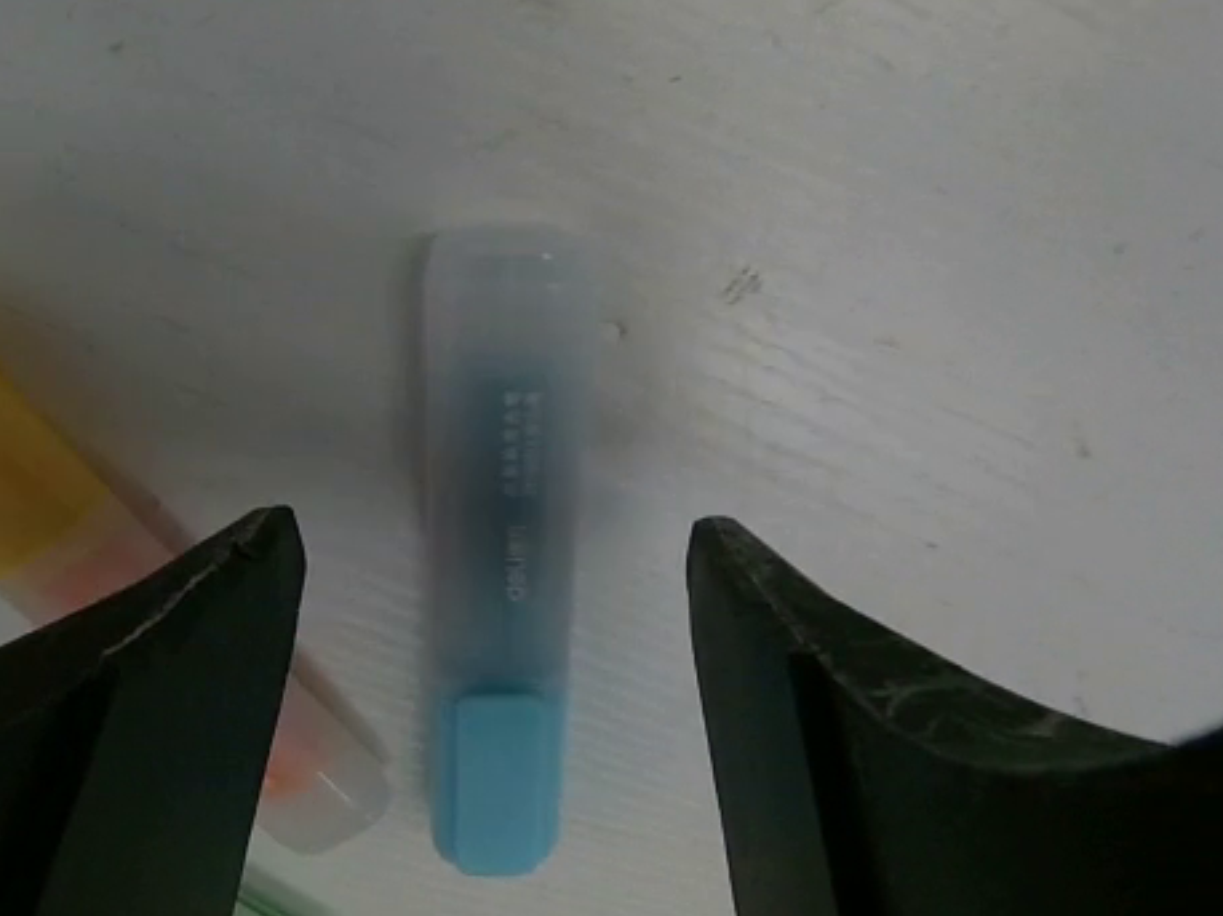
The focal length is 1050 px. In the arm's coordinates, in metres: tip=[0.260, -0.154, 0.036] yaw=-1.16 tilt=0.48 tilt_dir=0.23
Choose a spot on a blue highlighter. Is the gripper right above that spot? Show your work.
Blue highlighter: pixel (508, 289)
Going straight down, the gripper lands at: (485, 497)
Gap right in the image ~ 0.004 m
Gap up in the image ~ 0.030 m
Image right, in the arm's axes = (cos(yaw), sin(yaw)) = (cos(-1.16), sin(-1.16)) = (0.399, -0.917)
Image up, in the arm's axes = (-sin(yaw), cos(yaw)) = (0.917, 0.399)
Move = gap right * image right + gap up * image up = 0.004 * (0.399, -0.917) + 0.030 * (0.917, 0.399) = (0.029, 0.008) m
Target = tip + move = (0.260, -0.154) + (0.029, 0.008) = (0.289, -0.146) m
Distance to move = sqrt(0.029**2 + 0.008**2) = 0.030 m
Lined up (within 0.02 m)? 0.030 >= 0.02, so no
